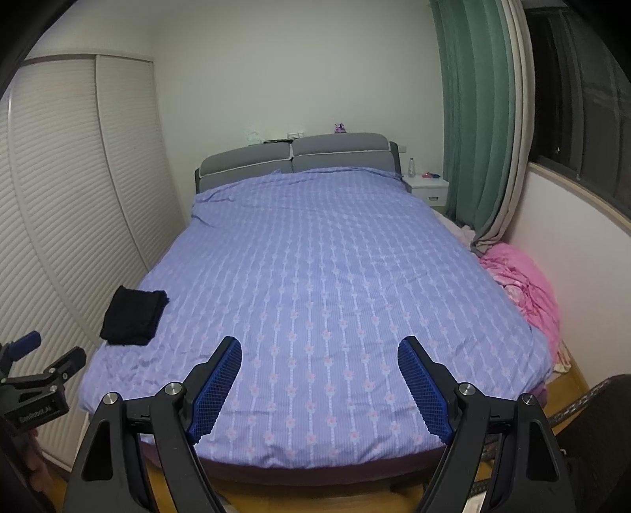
### How much is the distance from the spot at pixel (521, 266) to the spot at pixel (377, 464)? (in centimetres)
153.9

### Tell me the distance between the camera and the spot at pixel (190, 265). (in centimetres)
103.2

### Pick the nearer of the spot at pixel (426, 145) and the spot at pixel (377, 464).
spot at pixel (377, 464)

### Tell me the distance from the viewpoint to the spot at pixel (362, 301). (in centimetres)
76.5

### Range to the spot at pixel (333, 150)? (in centimetres)
185.2

### Is distance camera to the spot at pixel (222, 255) smaller than 200 centimeters? (Y/N)
Y

### From where this photo was taken, how far away is the spot at pixel (521, 266)? (in centimetres)
119.7

